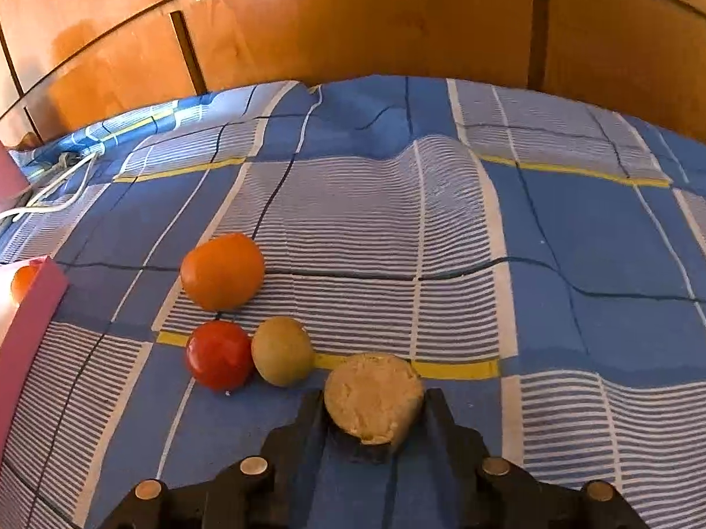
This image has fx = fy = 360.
How far should the jaws open to grab the pale beige crumbly disc?
A) 59mm
B) 17mm
C) 31mm
D) 9mm
C)

How far apart, point to point, are the pale beige crumbly disc at (x=373, y=406) and the red tomato at (x=218, y=353)?
A) 66mm
B) 203mm
C) 96mm
D) 139mm
A)

Is it the pale beige crumbly disc or the blue checked bedspread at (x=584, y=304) that's closer to the camera?
A) the blue checked bedspread
B) the pale beige crumbly disc
B)

